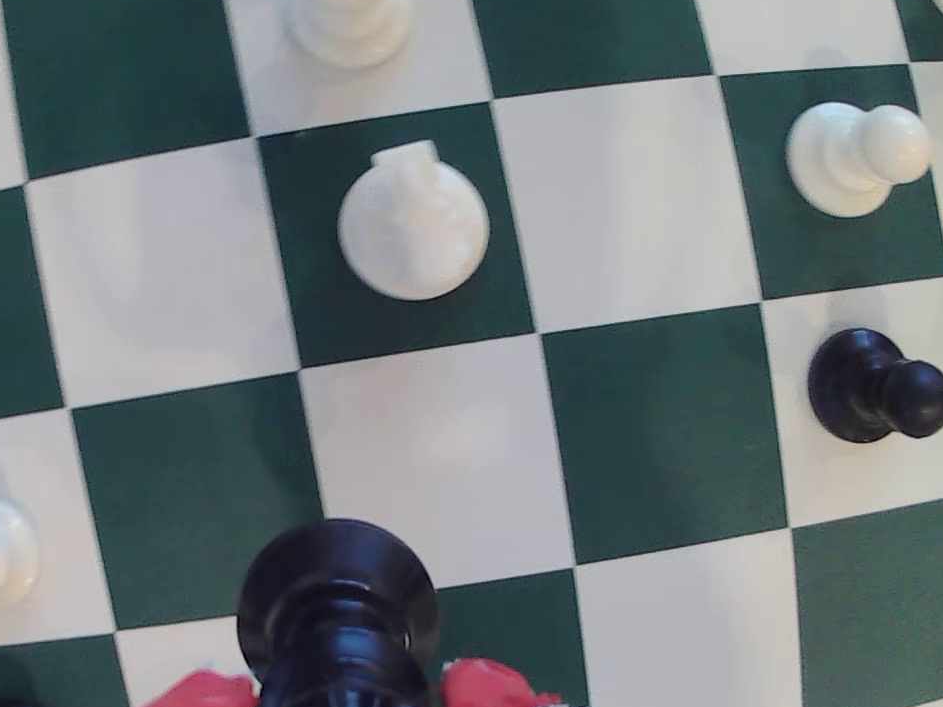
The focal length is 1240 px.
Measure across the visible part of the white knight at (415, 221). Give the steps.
Actual size ≈ 2.2 cm
Edge pixels: (359, 278), (462, 175)
Apparent size = √((462 − 359)² + (278 − 175)²) = 146 px
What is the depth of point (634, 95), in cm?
18.0
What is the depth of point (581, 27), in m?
0.179
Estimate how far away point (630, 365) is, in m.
0.186
